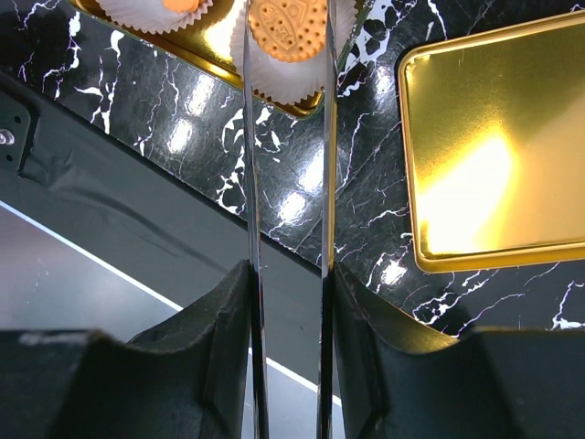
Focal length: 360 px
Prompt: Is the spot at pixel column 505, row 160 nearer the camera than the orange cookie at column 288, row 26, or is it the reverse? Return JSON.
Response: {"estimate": "orange cookie at column 288, row 26"}

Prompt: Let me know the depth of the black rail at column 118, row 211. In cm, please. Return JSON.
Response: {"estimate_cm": 33.1}

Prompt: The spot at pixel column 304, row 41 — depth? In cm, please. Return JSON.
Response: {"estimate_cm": 19.6}

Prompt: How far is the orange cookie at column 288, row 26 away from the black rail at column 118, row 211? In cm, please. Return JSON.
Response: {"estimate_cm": 23.3}

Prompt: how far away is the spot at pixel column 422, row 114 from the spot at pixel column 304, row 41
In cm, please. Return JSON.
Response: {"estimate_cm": 10.9}

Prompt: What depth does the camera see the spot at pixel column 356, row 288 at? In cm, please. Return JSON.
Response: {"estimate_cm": 11.1}

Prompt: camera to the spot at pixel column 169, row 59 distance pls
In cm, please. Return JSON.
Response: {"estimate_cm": 26.8}

